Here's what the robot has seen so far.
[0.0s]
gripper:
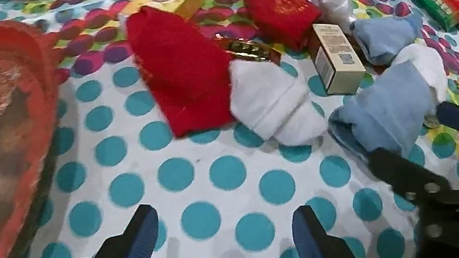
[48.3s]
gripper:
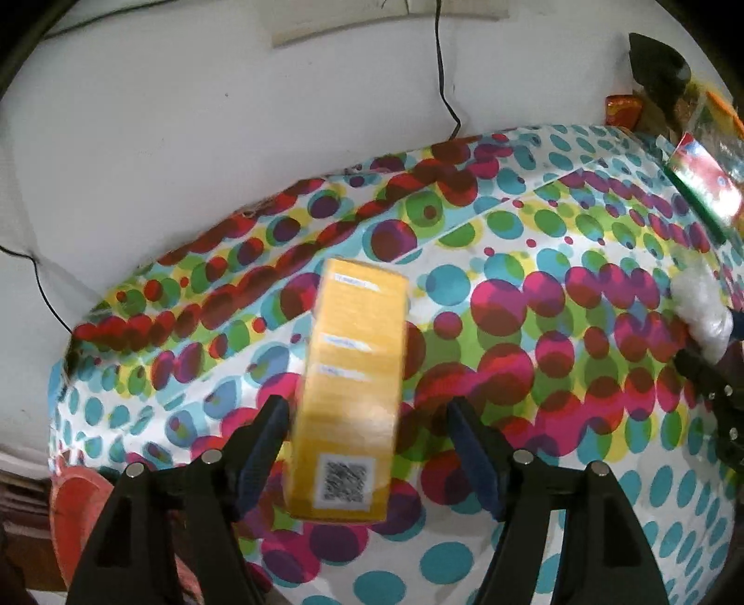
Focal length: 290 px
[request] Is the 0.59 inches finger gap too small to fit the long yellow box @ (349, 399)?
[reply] Yep.
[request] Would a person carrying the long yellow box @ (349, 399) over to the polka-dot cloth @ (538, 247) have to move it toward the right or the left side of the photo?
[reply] right
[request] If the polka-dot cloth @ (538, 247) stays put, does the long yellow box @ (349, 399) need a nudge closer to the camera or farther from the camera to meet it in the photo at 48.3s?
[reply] farther
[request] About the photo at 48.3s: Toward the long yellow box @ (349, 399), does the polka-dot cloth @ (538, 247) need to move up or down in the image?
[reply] down
